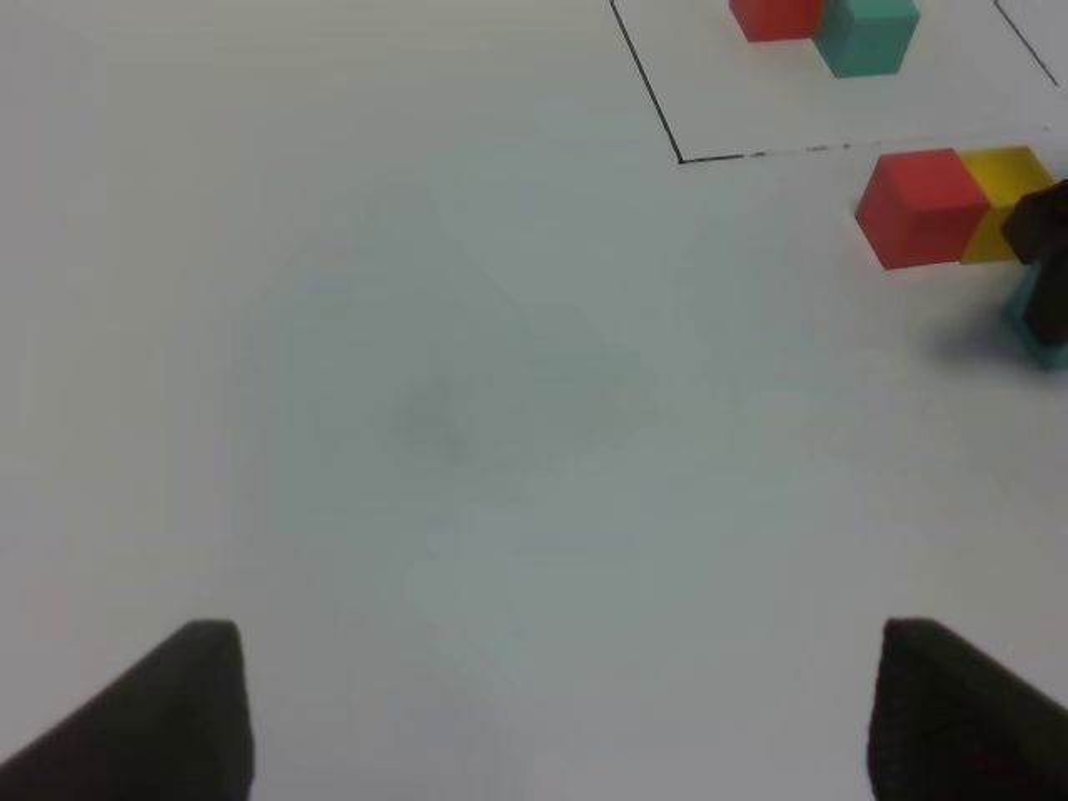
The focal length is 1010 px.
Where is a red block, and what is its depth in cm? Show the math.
Position in the image: (921, 209)
Endpoints: (856, 216), (987, 199)
Span in pixels = √((987 − 856)² + (216 − 199)²) = 132 px
True span ≈ 6.1 cm
Depth = focal length × true span / span in pixels = 1010 × 6.1 / 132 = 46.7 cm
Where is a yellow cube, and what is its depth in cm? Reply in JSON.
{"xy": [1007, 174], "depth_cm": 48.6}
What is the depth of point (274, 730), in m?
0.352
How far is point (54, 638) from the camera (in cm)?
36.9
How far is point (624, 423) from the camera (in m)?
0.435
